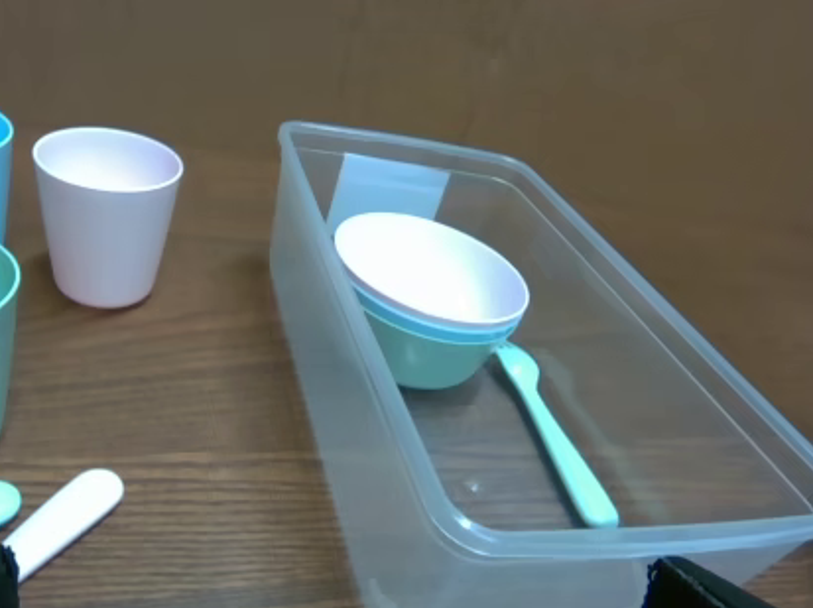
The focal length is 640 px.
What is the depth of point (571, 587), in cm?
21.6
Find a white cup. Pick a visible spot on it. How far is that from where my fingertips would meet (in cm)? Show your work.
Where the fingertips would meet: pixel (328, 578), depth ≈ 9.5 cm
White cup: pixel (107, 172), depth ≈ 37.1 cm
Ahead = object depth − fingertip depth = 37.1 − 9.5 = 27.6 cm
Right of the fingertips ≈ -13.2 cm
Down from the fingertips ≈ -13.9 cm
Distance = √(ahead² + right² + down²) = √(27.6² + (-13.2)² + (-13.9)²) = 33.6 cm
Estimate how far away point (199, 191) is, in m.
0.521
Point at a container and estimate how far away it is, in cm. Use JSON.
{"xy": [493, 579], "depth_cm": 19.9}
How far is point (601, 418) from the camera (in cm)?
36.5
